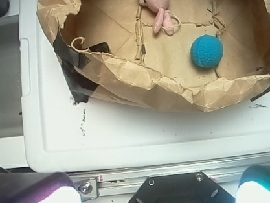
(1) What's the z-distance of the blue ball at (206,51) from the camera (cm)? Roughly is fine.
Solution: roughly 26 cm
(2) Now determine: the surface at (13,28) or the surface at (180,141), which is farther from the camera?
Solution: the surface at (13,28)
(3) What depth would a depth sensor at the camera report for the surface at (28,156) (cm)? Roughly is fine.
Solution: roughly 30 cm
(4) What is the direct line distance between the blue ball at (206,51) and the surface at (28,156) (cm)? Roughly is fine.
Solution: roughly 28 cm
